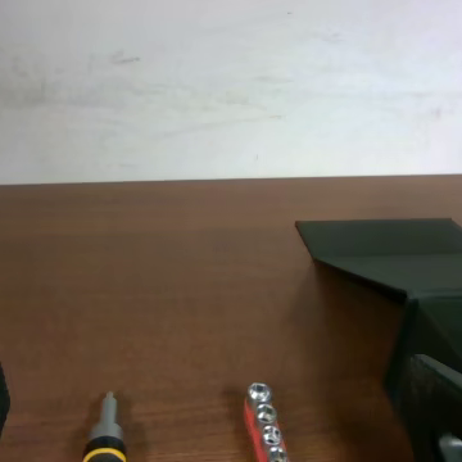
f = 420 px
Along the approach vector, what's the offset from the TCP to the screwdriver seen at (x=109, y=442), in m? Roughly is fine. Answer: 0.09 m
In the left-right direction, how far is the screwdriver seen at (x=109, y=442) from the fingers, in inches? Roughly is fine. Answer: left: 2 in
